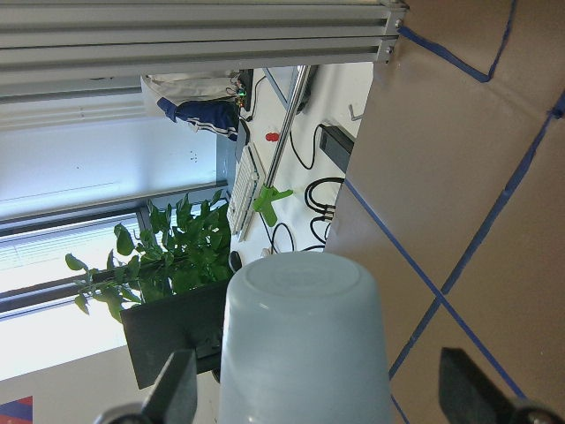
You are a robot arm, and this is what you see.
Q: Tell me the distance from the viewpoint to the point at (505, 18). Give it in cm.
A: 36.1 cm
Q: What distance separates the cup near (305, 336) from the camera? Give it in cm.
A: 13.6 cm
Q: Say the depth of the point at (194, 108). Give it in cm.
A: 148.4 cm
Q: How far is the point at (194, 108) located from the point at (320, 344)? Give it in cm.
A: 145.0 cm
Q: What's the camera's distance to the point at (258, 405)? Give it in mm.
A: 140 mm
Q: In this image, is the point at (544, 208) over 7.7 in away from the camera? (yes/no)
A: Yes
